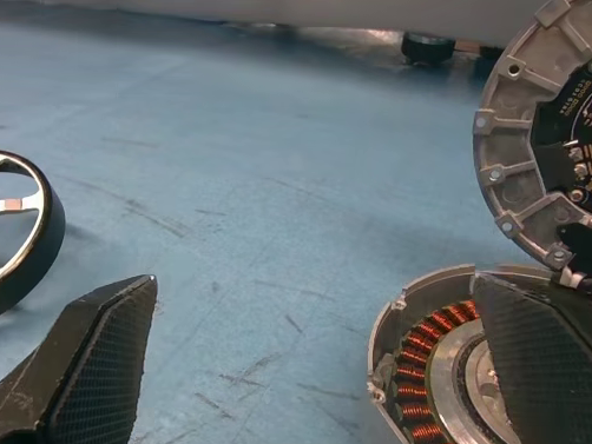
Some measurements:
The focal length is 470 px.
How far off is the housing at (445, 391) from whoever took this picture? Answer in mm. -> 137
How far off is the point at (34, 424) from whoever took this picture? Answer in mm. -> 55
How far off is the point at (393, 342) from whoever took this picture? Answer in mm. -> 156
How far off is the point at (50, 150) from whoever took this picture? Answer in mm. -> 275
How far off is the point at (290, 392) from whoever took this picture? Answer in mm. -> 152
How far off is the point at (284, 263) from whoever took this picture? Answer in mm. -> 204
